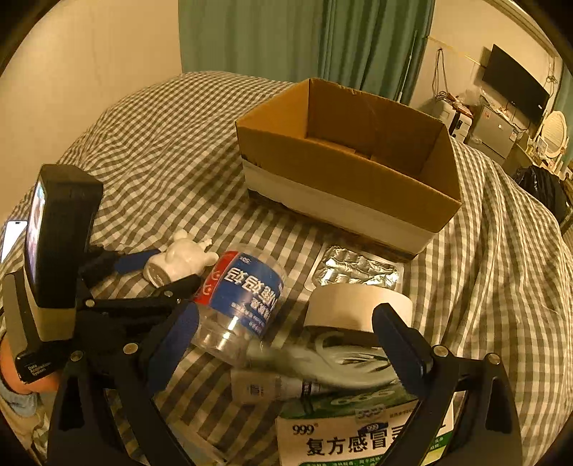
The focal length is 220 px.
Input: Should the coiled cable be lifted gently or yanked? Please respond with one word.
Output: Gently
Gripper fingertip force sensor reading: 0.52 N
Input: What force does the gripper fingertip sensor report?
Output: 0.52 N
Input: Is distance camera to the point at (358, 168) smaller than 0.3 m? (yes/no)
Output: Yes
Input: Give the depth of pixel (223, 389) relative to the camera. (in metres) Round it. Number only.
Output: 0.14
Input: Is pixel (471, 301) further back in the scene than pixel (111, 220)? (yes/no)
Output: No
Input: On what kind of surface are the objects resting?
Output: A checkered cloth
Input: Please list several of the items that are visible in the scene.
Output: Open box, bottle, coiled cable, foil blister pack
